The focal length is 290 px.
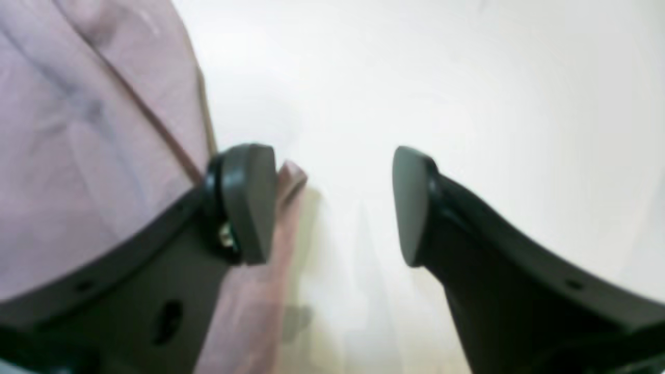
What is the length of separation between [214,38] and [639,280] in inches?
12.13

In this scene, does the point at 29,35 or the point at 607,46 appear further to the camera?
the point at 607,46

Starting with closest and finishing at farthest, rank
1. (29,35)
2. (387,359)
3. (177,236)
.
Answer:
(177,236) < (29,35) < (387,359)

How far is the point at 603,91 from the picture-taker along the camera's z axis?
17.7 centimetres

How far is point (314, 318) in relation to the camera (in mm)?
161

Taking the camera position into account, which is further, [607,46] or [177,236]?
[607,46]

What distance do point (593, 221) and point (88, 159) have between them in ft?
0.96

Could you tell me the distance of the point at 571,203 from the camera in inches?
7.09

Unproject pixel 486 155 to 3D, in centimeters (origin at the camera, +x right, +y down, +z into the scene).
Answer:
(9.0, -1.9, 16.8)

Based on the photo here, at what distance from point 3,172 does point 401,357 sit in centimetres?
22.8

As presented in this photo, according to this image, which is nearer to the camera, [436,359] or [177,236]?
[177,236]

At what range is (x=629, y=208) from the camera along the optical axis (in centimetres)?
18.7

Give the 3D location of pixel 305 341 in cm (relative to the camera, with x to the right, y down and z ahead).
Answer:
(-1.6, 8.7, 16.1)

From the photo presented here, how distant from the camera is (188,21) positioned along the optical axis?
0.14 metres

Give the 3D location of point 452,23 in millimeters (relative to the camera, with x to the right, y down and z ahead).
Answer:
(66, -91, 158)

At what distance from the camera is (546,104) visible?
0.562 feet

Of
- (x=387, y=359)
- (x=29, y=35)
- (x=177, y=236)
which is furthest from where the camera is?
(x=387, y=359)

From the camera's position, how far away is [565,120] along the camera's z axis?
174 millimetres

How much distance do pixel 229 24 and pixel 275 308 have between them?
14.9 centimetres

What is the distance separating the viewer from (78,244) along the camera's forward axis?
13.7cm

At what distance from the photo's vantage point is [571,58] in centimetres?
17.1

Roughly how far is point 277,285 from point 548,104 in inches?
7.57

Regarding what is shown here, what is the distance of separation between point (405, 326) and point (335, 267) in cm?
5.7
